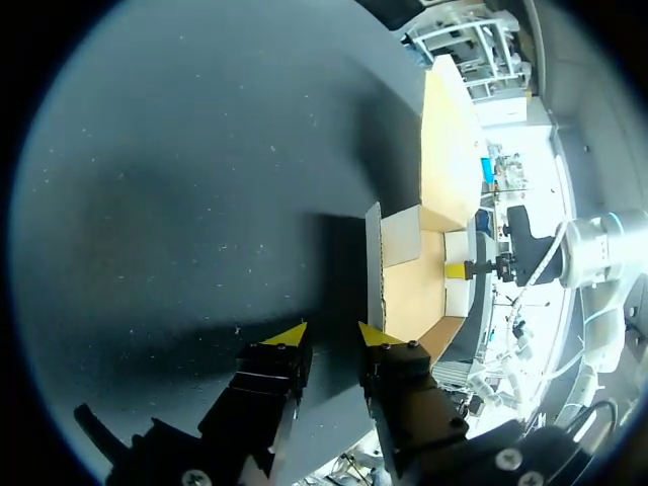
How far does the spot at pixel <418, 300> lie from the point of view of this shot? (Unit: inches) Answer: 8.9
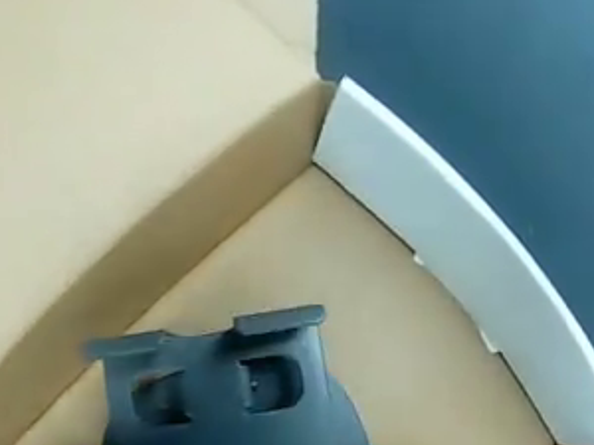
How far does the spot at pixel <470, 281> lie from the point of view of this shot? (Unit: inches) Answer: 4.8
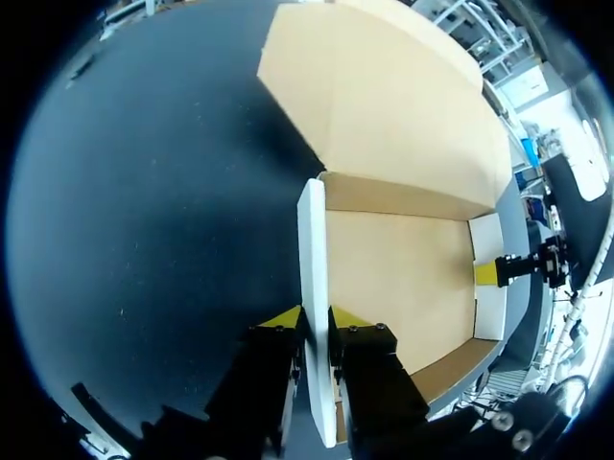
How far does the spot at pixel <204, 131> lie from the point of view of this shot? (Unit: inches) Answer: 4.2
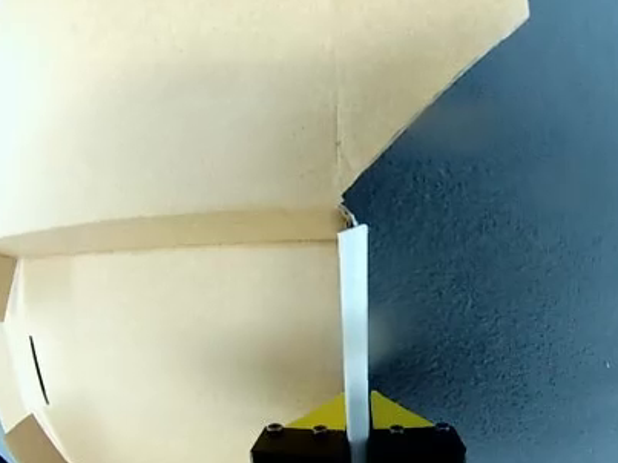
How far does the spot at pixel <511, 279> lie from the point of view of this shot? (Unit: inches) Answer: 3.6
